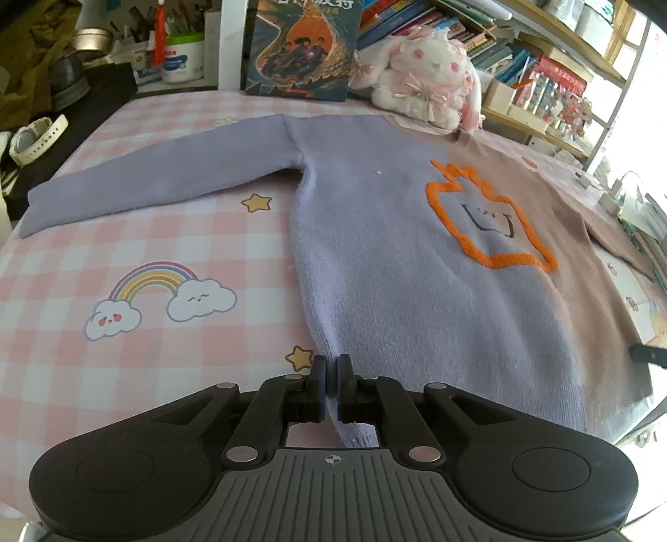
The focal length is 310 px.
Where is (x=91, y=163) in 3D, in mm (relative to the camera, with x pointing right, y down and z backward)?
(-281, -143, -257)

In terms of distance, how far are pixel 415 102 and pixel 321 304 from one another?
0.421 metres

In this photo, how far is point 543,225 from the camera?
0.316 meters

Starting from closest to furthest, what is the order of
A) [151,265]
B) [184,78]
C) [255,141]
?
[151,265], [255,141], [184,78]

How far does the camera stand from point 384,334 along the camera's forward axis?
0.175 m

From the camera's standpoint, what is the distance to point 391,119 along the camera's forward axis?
395 millimetres

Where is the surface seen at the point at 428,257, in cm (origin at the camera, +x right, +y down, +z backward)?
(7.2, -2.3, -22.9)

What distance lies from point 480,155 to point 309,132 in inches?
10.20

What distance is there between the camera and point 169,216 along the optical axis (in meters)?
0.222

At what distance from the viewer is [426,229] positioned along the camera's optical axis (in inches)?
9.92

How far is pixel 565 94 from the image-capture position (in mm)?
509

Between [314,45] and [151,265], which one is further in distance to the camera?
[314,45]

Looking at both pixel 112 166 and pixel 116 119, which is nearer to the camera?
pixel 112 166

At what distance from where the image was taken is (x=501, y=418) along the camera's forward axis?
71 millimetres

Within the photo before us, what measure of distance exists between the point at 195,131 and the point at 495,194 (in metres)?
0.373

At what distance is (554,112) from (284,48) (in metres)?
0.649

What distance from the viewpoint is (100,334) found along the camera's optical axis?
0.494ft
